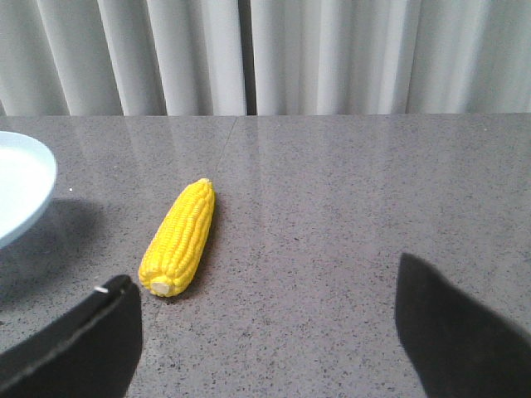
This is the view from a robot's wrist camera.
fingertips to the corn under 13 cm? True or false?

false

Operator question: is the plate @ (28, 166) to the gripper's left in this view? True or false?

true

Report the distance the plate lies ahead of the fingertips along the gripper's heading. Roughly is fine.

I'd say 32 cm.

